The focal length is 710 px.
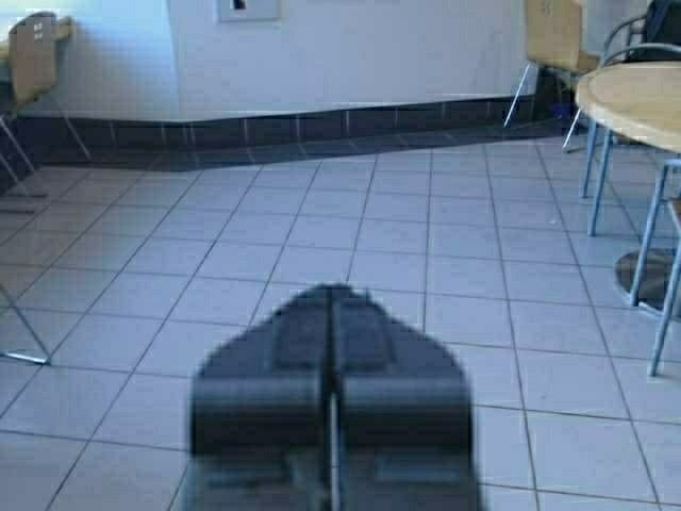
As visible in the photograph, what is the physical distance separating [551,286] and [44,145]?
7.502 feet

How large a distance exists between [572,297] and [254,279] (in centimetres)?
101.4

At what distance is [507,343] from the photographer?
78.62 inches

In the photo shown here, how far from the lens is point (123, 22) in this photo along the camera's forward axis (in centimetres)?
288.4

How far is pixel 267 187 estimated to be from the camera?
114.11 inches

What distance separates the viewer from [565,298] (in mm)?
2179

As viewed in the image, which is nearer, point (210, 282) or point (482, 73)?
point (210, 282)

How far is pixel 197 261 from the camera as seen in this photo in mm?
2425

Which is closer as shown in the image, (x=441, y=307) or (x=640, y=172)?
(x=441, y=307)

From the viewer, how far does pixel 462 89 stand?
10.600ft

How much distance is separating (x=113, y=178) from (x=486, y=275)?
1675mm

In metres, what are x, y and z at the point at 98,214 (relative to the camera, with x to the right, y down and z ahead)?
(-0.949, -0.231, 2.740)

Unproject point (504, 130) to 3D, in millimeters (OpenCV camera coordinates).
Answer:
(776, -685, 3359)

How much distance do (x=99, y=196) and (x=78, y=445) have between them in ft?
4.66

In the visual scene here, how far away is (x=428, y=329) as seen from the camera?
80.89 inches

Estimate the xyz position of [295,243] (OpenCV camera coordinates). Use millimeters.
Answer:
(-168, -109, 2513)

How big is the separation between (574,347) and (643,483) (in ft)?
1.61

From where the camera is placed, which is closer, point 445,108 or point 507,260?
point 507,260

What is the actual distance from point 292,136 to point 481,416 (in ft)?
6.03

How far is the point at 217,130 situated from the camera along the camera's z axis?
3.12 meters

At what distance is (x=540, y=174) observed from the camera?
296.0 centimetres
